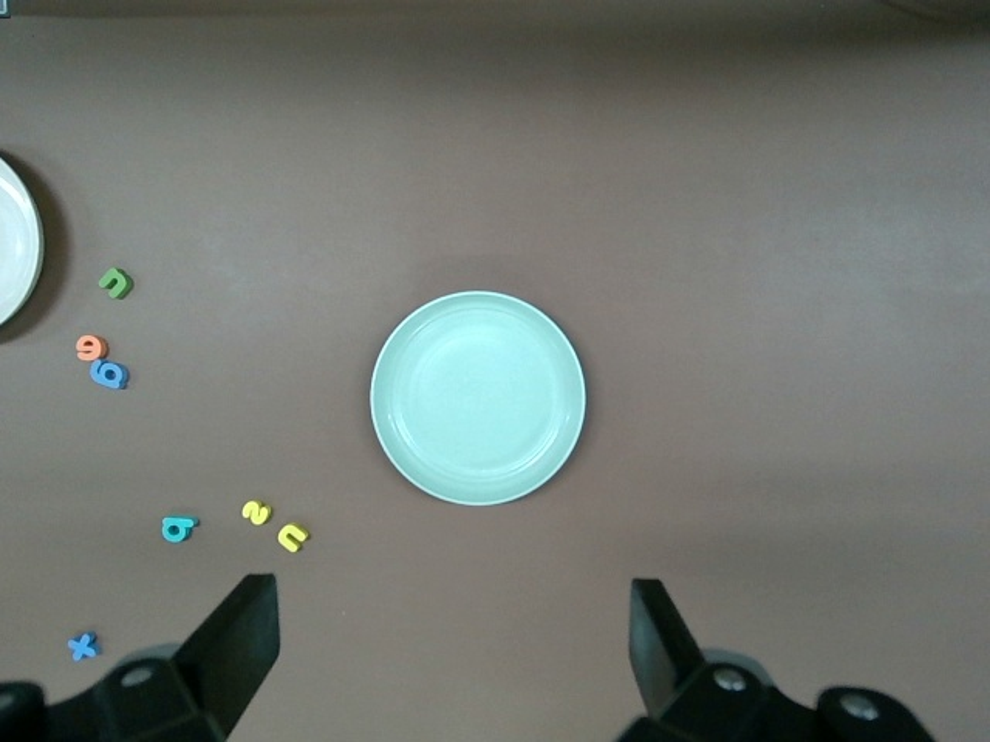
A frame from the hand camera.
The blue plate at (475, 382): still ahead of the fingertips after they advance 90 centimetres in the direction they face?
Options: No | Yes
No
